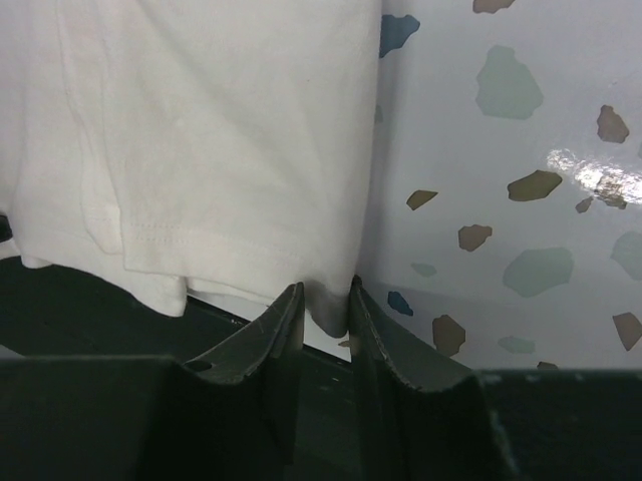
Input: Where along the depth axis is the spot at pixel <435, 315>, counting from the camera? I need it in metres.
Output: 0.142
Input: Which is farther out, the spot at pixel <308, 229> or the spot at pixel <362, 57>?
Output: spot at pixel <308, 229>
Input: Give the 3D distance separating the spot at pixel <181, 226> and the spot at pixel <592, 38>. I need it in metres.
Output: 0.142
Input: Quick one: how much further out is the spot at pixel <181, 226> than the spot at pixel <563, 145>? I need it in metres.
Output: 0.051
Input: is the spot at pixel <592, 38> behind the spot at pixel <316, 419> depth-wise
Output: Nope
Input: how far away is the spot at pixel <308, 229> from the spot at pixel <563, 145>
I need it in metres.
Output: 0.081
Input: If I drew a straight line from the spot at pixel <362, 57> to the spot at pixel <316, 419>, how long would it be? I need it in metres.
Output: 0.156
